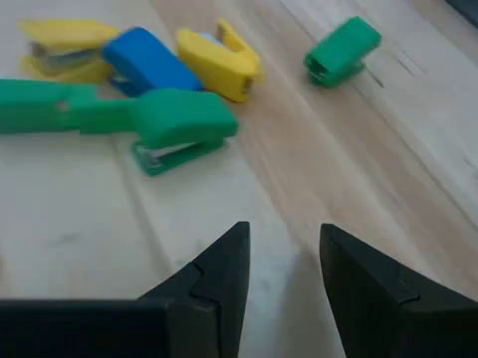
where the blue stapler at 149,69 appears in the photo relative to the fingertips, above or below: above
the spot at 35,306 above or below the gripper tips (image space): below
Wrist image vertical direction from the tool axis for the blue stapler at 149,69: up
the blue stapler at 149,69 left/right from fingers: left by 51 mm
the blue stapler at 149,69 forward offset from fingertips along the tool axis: 34 mm
